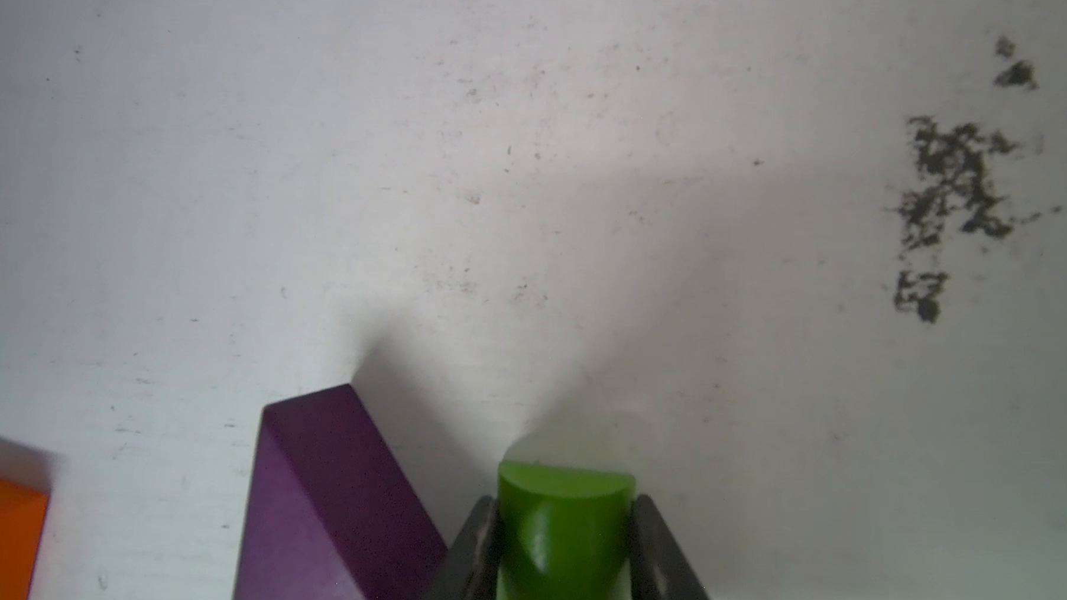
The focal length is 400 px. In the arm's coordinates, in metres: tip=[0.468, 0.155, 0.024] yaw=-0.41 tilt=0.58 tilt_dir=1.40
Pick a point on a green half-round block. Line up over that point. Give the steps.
Green half-round block: pixel (563, 566)
Spot straight below the gripper: (566, 518)
Gap right in the image ≈ 0.001 m
Gap up in the image ≈ -0.005 m
Image right, in the arm's axes = (cos(yaw), sin(yaw)) = (cos(-0.41), sin(-0.41)) = (0.917, -0.399)
Image up, in the arm's axes = (-sin(yaw), cos(yaw)) = (0.399, 0.917)
Move = gap right × image right + gap up × image up = 0.001 × (0.917, -0.399) + (-0.005) × (0.399, 0.917) = (-0.001, -0.005) m
Goal = tip + move = (0.468, 0.155) + (-0.001, -0.005) = (0.467, 0.150) m
Length of the move = √((-0.001)² + (-0.005)²) = 0.005 m
Already lined up (within 0.02 m)? 0.005 < 0.02, so yes
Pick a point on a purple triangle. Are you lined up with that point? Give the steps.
Purple triangle: pixel (324, 522)
Spot straight below the gripper: (566, 518)
Gap right in the image ≈ -0.049 m
Gap up in the image ≈ 0.003 m
Image right, in the arm's axes = (cos(yaw), sin(yaw)) = (cos(-0.41), sin(-0.41)) = (0.917, -0.399)
Image up, in the arm's axes = (-sin(yaw), cos(yaw)) = (0.399, 0.917)
Move = gap right × image right + gap up × image up = -0.049 × (0.917, -0.399) + 0.003 × (0.399, 0.917) = (-0.044, 0.022) m
Goal = tip + move = (0.468, 0.155) + (-0.044, 0.022) = (0.424, 0.177) m
Length of the move = √((-0.044)² + 0.022²) = 0.049 m
Lined up (within 0.02 m)? 0.049 ≥ 0.02, so no
